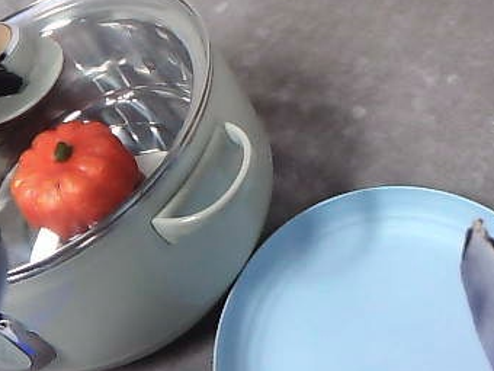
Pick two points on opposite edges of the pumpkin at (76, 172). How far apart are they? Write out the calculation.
True size ≈ 7.6 cm
Opposite edges: (24, 216), (117, 139)
Size in pixels = √((117 - 24)² + (216 - 139)²) = 121 px
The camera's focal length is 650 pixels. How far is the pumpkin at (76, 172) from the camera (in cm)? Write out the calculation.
Depth = focal length × true size / size in pixels = 650 × 7.6 / 121 = 40.8 cm
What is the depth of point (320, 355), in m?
0.390
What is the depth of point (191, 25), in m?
0.428
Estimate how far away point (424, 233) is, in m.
0.410
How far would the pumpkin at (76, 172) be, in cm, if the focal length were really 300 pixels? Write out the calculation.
Depth = focal length × true size / size in pixels = 300 × 7.6 / 121 = 18.8 cm
